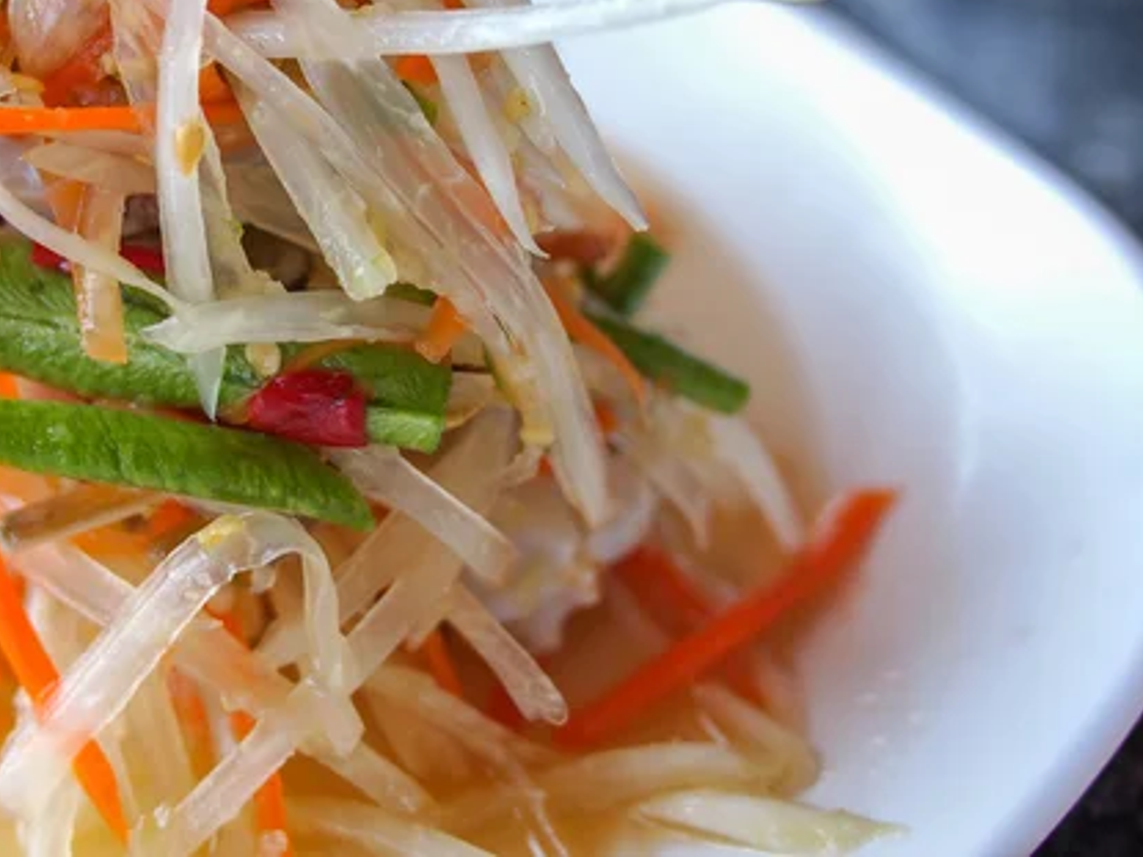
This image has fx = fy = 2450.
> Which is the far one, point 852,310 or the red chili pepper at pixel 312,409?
point 852,310
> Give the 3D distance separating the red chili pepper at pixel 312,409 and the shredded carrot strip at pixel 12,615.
3 cm
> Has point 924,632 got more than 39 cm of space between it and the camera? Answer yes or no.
no
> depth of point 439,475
23 cm
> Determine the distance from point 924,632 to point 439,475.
5 cm
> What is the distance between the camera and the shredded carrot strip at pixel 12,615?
22 cm
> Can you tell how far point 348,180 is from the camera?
21 cm
